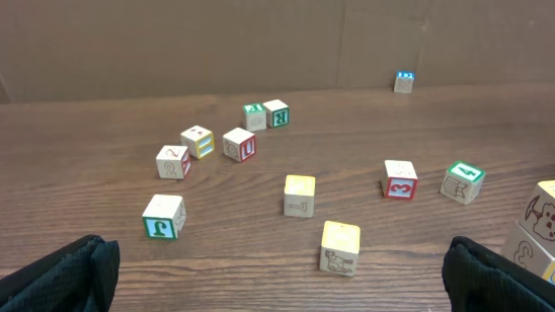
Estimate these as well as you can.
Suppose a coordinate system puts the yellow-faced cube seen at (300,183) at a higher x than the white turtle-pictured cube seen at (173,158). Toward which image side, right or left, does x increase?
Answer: right
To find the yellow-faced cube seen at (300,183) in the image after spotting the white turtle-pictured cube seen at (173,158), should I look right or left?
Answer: right
